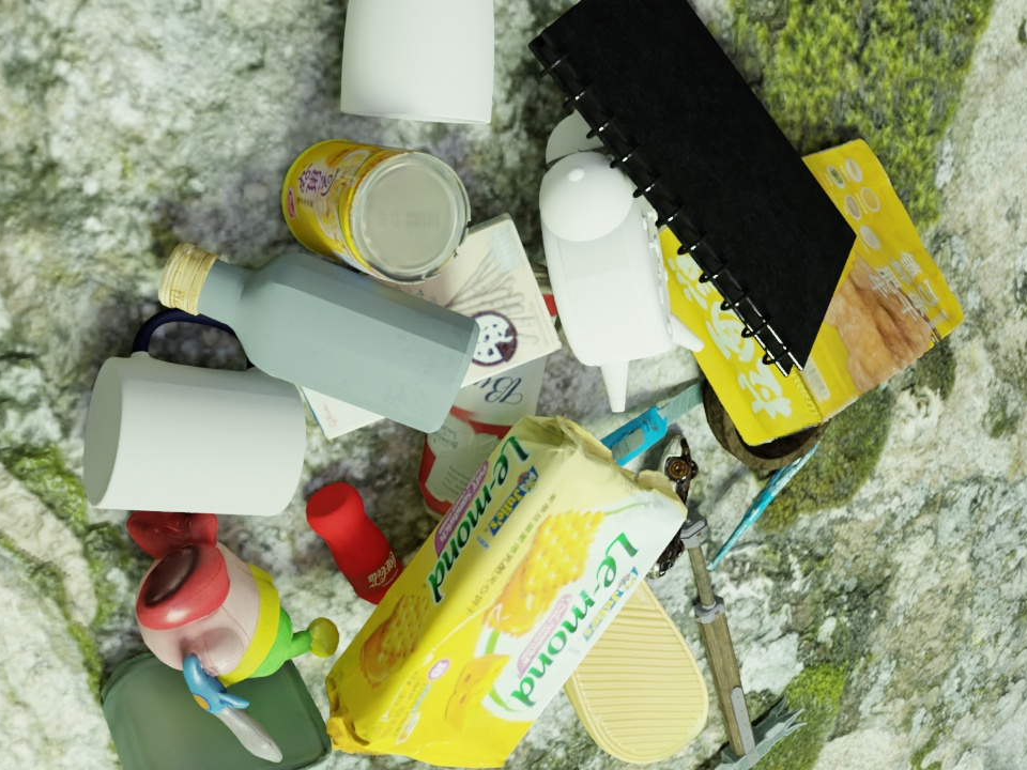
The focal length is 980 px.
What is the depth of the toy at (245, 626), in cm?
55.9
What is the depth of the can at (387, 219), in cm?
52.4
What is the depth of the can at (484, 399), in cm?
62.7
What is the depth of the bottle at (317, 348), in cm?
51.9
